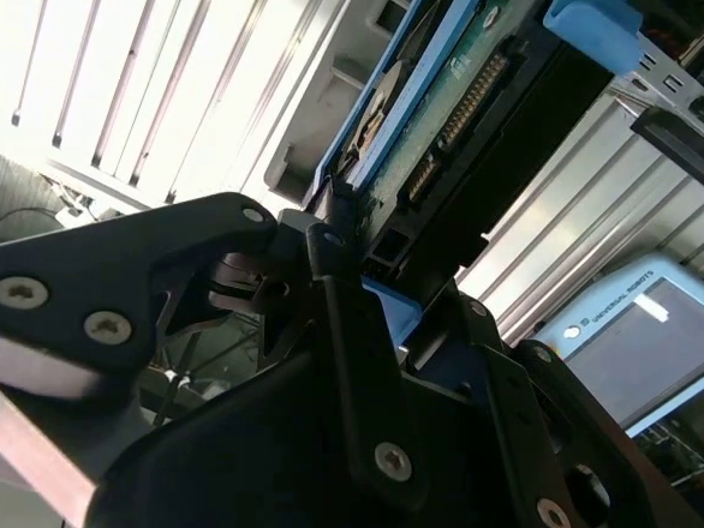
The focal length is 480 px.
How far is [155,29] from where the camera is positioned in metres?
0.414

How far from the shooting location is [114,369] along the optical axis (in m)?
0.063

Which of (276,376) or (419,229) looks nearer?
(276,376)

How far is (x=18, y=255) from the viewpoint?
71 mm

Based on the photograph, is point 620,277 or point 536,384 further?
point 620,277

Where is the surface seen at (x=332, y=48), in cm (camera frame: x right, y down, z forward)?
(-1.7, -18.9, 41.4)

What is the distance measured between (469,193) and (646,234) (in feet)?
1.626

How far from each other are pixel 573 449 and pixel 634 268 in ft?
1.554

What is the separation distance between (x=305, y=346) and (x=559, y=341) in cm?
52.7

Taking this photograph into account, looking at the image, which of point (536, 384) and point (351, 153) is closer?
point (536, 384)

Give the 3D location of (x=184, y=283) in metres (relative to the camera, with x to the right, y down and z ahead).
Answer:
(-0.033, 0.004, 0.094)

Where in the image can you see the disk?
(447, 94)

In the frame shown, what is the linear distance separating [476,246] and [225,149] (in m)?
0.401

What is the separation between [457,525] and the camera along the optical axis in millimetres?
68

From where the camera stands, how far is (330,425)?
0.231ft

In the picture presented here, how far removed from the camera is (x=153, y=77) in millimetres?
436

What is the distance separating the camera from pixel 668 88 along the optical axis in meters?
0.265

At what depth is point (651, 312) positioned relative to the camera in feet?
1.739
